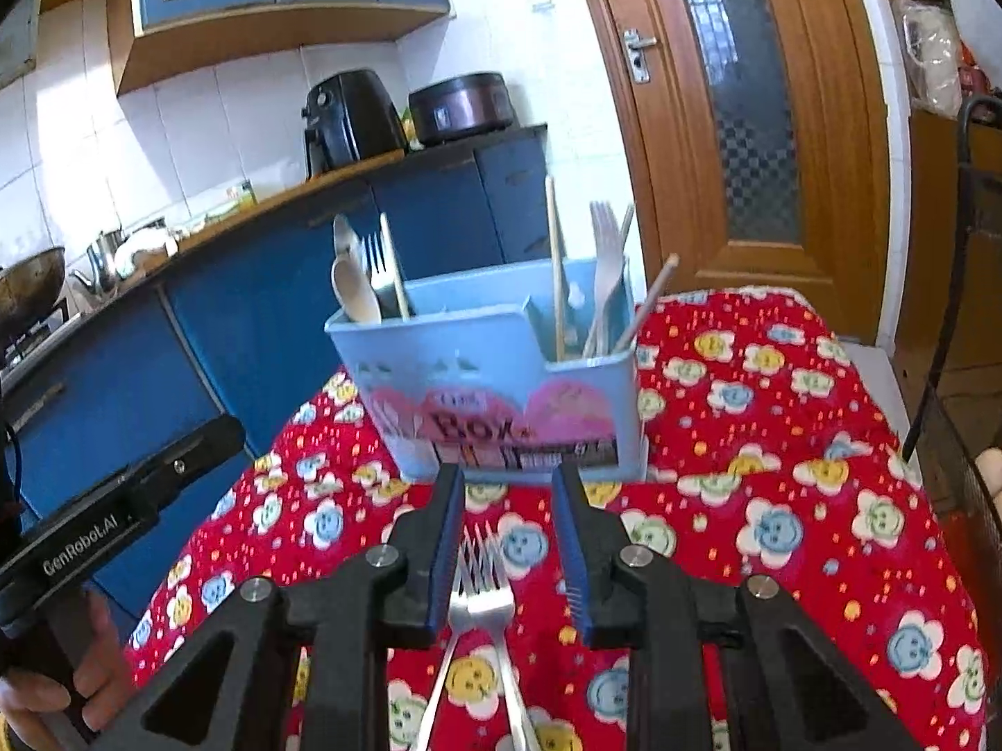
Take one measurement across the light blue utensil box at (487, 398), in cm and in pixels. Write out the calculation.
Real size ≈ 14.3 cm
Endpoints: (471, 270), (498, 483)
Size in the image = √((498 − 471)² + (483 − 270)²) = 215 px
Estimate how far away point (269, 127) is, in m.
0.990
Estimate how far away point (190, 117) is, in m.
0.770
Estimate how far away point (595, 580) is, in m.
0.075
